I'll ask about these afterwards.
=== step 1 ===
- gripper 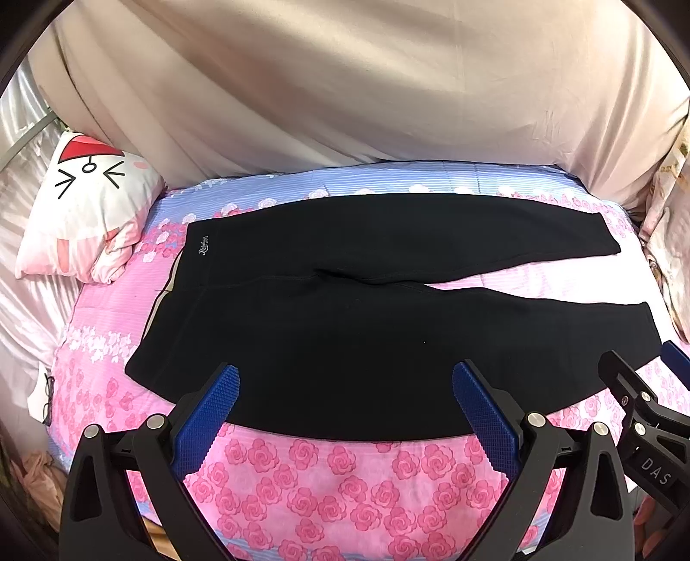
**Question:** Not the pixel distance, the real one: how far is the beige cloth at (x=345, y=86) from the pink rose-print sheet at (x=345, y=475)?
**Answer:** Approx. 49.7 centimetres.

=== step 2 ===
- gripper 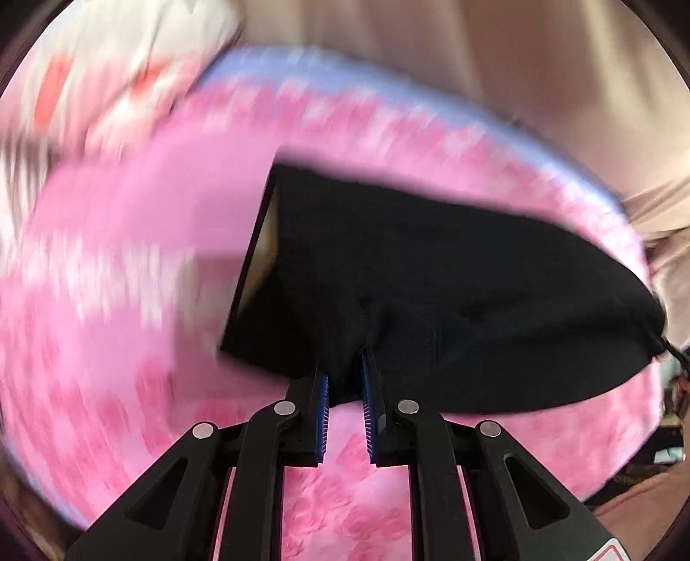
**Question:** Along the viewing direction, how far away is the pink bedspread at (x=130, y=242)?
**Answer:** Approx. 18.6 centimetres.

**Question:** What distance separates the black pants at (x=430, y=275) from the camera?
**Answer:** Approx. 19.0 centimetres.

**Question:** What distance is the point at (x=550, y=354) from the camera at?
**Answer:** Approx. 19.8 centimetres.

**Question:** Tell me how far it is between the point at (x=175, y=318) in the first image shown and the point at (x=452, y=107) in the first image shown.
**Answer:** Approx. 54.2 centimetres.

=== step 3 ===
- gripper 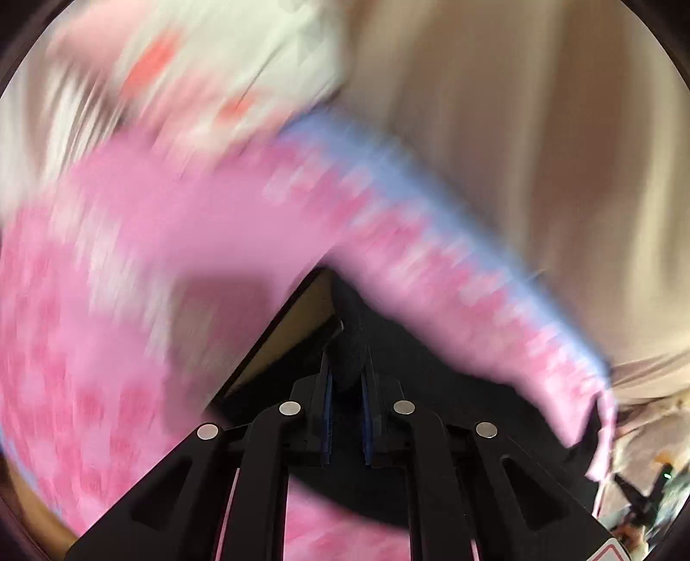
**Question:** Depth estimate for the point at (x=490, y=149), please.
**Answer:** Approx. 32.4 centimetres.

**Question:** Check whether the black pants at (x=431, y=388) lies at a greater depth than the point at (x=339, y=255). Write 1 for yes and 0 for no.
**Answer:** 0

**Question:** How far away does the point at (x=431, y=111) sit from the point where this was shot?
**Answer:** Approx. 33.6 centimetres.

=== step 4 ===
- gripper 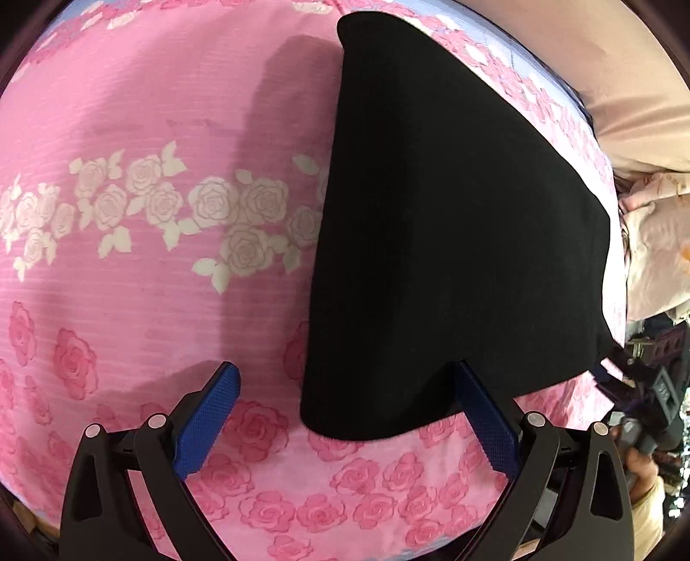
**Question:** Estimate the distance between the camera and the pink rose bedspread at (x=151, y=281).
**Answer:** Approx. 10.0 centimetres.

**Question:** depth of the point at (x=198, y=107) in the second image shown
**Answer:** Approx. 26.1 centimetres.

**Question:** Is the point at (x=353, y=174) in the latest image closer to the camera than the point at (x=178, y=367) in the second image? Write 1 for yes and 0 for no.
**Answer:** 1

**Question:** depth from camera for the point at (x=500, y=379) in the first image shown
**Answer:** Approx. 26.8 centimetres.

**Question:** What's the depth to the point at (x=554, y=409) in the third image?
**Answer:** Approx. 35.9 centimetres.

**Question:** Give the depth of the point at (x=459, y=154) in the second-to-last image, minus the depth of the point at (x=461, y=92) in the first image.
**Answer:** 7.7 centimetres.

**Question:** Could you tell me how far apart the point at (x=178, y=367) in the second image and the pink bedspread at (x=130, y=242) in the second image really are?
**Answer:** Approx. 12.9 centimetres.

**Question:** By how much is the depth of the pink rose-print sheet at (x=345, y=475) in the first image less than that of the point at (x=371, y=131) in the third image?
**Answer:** 19.5 centimetres.

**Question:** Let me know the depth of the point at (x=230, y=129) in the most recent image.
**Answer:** Approx. 11.4 centimetres.

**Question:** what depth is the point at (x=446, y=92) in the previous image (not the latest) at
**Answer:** Approx. 29.6 centimetres.

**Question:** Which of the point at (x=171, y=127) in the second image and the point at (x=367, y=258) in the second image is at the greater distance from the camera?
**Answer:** The point at (x=171, y=127) in the second image.

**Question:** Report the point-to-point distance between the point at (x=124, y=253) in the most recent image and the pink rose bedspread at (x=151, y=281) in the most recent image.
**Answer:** Approx. 2.2 centimetres.

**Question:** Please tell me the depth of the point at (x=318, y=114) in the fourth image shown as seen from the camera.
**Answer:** Approx. 13.2 centimetres.

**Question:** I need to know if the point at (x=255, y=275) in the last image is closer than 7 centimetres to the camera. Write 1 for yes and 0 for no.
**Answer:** 0

